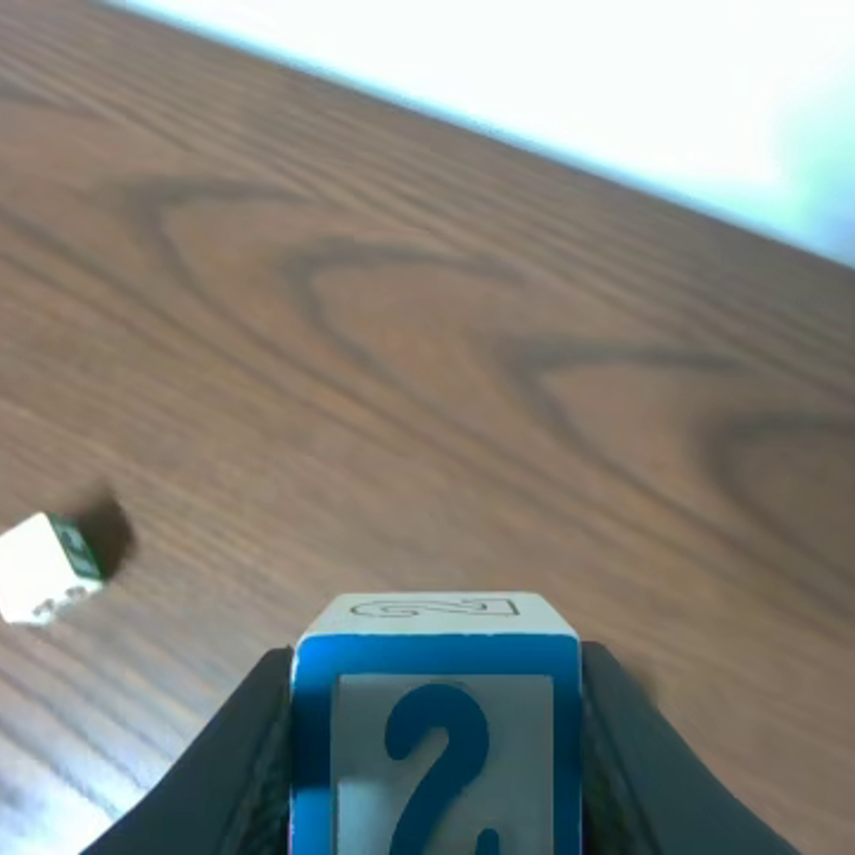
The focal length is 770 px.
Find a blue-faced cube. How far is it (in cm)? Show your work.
Pixel: (438, 680)
Edge pixels: (293, 723), (578, 723)
Size in the image = 578 - 293 = 285 px
True size: about 2.9 cm
Distance from the camera = focal length * true size / size in the image = 770 * 2.9 / 285 = 7.8 cm
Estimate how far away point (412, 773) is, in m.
0.078
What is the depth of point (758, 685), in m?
0.303
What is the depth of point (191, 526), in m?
0.328
